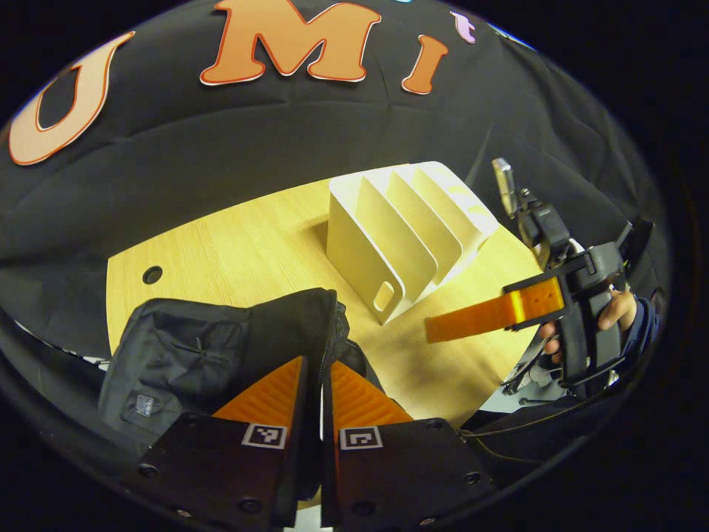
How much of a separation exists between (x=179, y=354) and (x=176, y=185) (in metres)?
0.413

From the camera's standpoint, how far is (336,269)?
506mm

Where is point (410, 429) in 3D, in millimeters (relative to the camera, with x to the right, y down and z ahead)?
(24, 66, 65)

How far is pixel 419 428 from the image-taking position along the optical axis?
65mm

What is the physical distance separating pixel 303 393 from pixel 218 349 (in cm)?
28.0

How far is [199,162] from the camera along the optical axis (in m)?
0.387

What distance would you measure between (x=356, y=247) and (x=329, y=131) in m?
0.388

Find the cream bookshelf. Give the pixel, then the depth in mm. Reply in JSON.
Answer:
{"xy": [410, 229], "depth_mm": 389}

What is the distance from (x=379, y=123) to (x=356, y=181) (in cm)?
34.2

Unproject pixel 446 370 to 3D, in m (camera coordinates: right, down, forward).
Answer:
(0.190, 0.227, 0.399)

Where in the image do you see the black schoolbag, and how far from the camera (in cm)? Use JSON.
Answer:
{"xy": [188, 355], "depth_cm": 27.1}

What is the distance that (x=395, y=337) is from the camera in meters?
0.427

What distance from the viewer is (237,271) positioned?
455mm

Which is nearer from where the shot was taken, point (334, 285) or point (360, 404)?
point (360, 404)

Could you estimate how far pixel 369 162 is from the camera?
72.9cm

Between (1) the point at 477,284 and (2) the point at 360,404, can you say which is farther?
(1) the point at 477,284

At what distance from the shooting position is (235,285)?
432mm

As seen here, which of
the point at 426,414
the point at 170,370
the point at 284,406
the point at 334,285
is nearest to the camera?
the point at 284,406

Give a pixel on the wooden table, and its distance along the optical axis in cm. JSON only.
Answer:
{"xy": [240, 244], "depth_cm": 50.2}

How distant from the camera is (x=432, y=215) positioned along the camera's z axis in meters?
0.438
